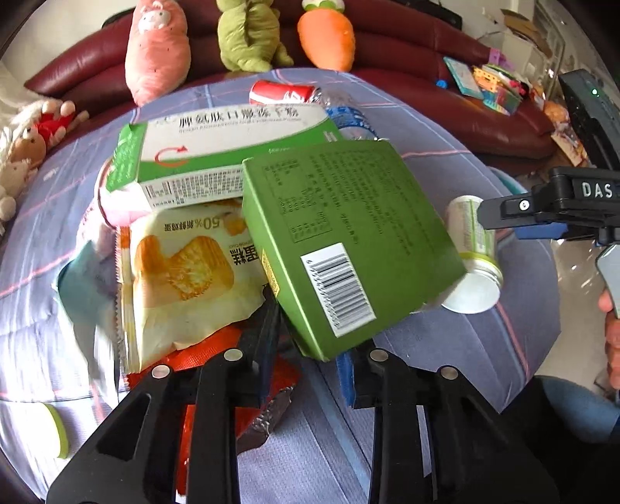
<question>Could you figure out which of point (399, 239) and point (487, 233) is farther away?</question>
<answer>point (487, 233)</answer>
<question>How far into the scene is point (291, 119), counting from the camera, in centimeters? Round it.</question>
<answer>15 cm</answer>
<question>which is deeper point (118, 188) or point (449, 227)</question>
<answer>point (449, 227)</answer>
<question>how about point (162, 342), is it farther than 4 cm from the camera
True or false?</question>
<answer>true</answer>
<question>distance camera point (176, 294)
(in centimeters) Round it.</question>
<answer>10 cm</answer>
